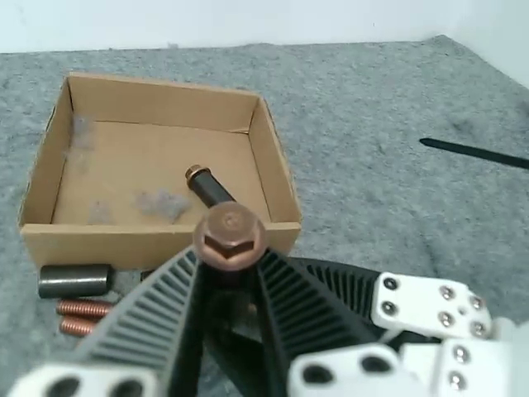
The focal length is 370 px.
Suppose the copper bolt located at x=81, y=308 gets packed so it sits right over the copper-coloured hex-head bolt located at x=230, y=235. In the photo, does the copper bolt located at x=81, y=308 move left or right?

right

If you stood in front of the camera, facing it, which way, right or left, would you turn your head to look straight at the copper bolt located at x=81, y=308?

right

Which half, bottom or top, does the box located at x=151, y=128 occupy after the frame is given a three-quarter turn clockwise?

bottom

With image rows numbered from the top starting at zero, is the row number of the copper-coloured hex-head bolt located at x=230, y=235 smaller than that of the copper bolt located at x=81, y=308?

yes

